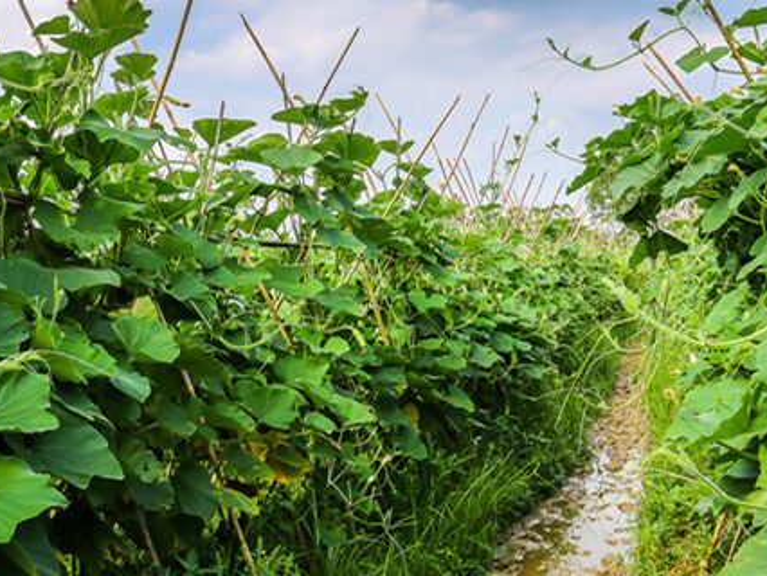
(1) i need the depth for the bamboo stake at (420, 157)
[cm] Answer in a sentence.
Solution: I'd estimate 297 cm.
